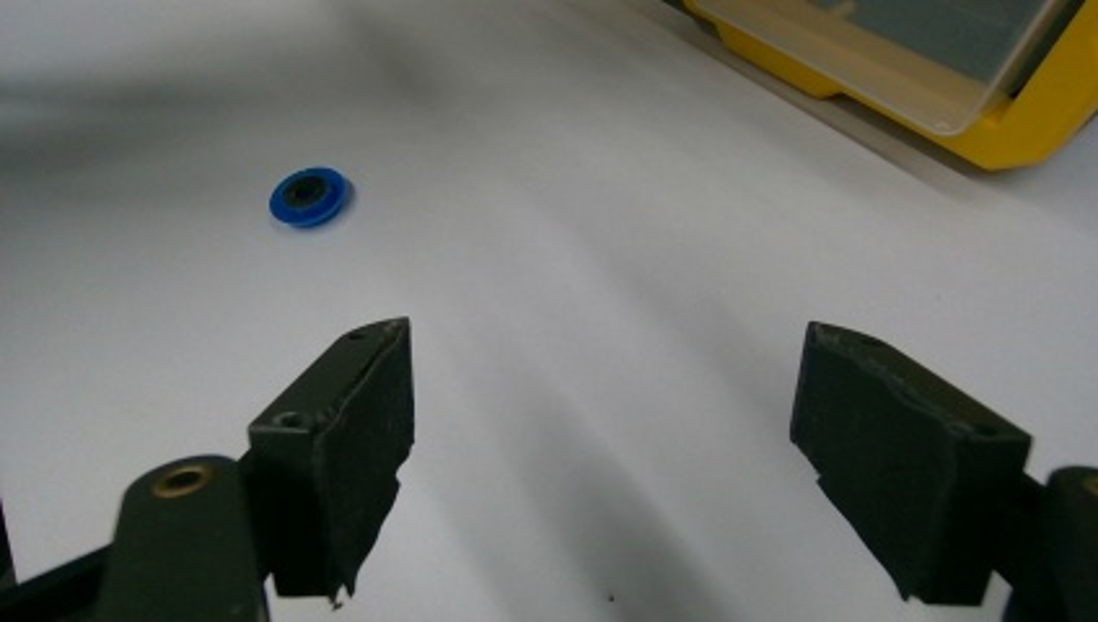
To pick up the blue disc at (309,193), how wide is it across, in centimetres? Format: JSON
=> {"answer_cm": 2.9}
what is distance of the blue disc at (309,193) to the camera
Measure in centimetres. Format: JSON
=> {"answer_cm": 21.7}
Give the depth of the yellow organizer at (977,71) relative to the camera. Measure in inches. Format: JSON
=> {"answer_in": 7.2}
